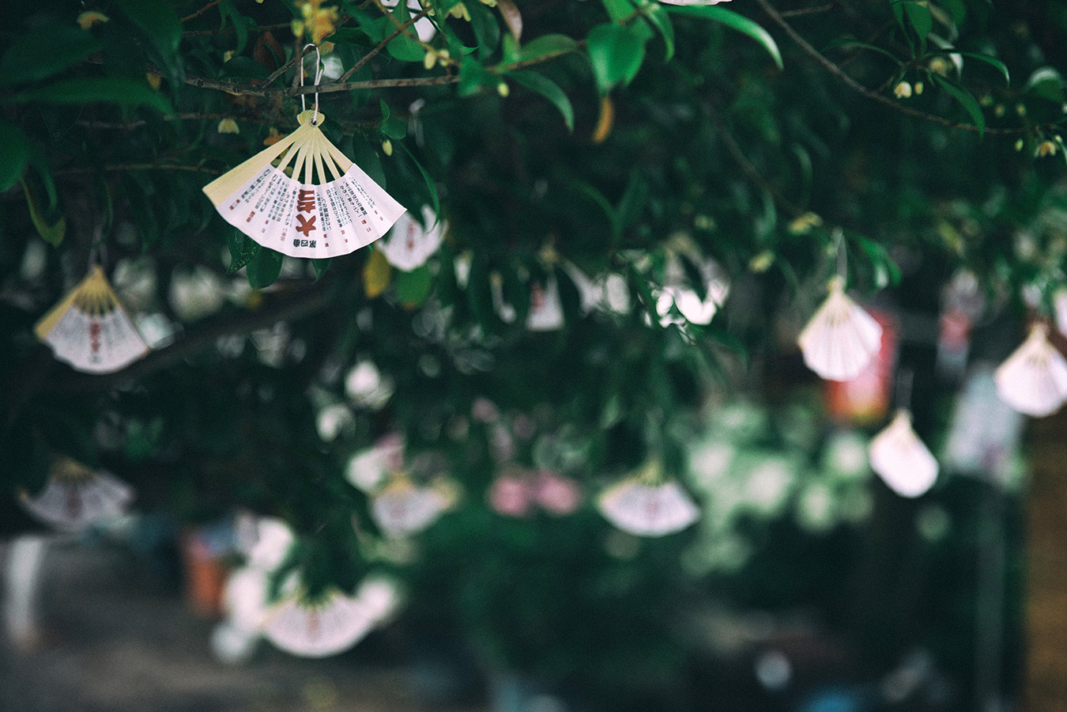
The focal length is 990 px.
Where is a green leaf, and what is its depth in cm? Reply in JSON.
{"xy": [428, 180], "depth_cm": 52.9}
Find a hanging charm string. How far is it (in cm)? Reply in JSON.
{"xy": [316, 80], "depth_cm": 51.5}
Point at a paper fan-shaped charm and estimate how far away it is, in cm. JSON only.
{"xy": [304, 198], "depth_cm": 51.7}
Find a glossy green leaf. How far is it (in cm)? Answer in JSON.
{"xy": [96, 94], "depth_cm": 42.7}
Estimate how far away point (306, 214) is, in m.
0.52
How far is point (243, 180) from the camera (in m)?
0.51
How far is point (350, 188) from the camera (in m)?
0.52
